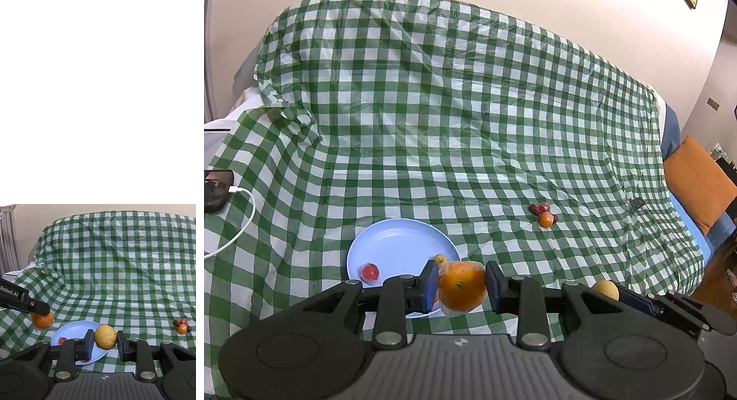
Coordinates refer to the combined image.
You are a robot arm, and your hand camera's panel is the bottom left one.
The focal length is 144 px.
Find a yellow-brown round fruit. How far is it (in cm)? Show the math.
Pixel: (105, 337)
Edge pixels: (105, 324), (105, 350)
Size in the image = 350 - 324 = 26 px
Physical size ≈ 2.5 cm
Distance from the camera = focal length × physical size / size in the image = 144 × 2.5 / 26 = 13.8 cm
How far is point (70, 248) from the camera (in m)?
0.745
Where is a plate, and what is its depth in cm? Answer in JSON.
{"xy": [76, 327], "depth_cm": 52.7}
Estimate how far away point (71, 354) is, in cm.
7.8
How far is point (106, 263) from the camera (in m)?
0.737
